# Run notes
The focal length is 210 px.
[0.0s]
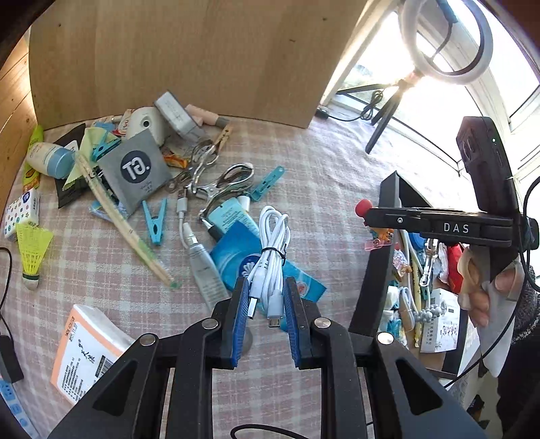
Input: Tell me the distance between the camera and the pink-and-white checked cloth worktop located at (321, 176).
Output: 28.8 cm
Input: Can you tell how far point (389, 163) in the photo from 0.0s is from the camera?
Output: 37.5 cm
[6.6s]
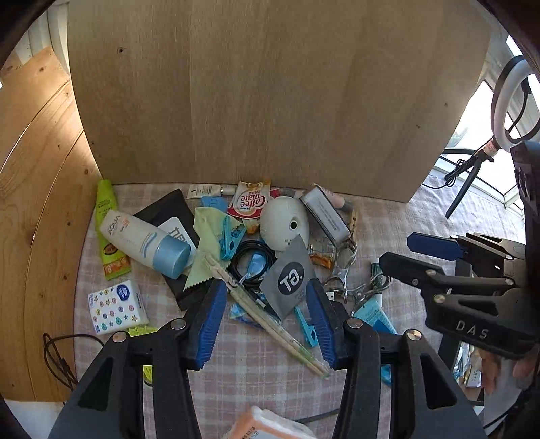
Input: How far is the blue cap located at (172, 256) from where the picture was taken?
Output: 18.7 cm
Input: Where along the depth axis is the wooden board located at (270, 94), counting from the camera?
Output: 17.1 cm
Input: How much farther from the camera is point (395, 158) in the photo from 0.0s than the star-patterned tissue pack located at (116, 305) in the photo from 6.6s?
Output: 22.9 cm
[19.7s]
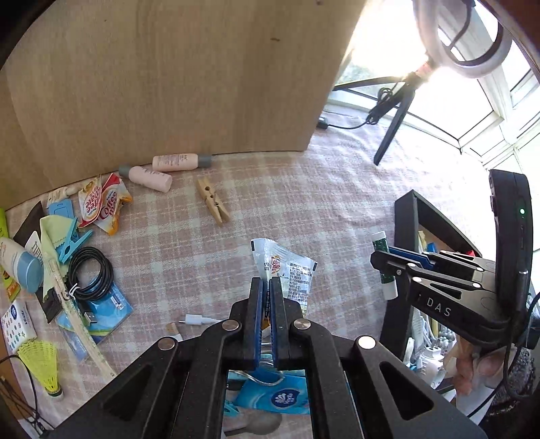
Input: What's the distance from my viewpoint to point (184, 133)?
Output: 18.4 cm
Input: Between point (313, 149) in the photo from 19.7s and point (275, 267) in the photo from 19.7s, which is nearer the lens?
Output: Point (275, 267) in the photo from 19.7s
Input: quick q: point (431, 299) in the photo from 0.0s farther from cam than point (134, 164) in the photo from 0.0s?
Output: Yes
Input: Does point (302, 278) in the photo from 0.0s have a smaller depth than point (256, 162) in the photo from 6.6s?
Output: Yes
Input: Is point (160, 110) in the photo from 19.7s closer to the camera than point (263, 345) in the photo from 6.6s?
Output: Yes
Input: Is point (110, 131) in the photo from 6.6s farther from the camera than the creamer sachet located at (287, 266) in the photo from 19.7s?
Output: Yes
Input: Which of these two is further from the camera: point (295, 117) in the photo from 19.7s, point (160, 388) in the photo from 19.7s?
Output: Point (295, 117) in the photo from 19.7s
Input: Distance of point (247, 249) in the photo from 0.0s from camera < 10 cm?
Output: No
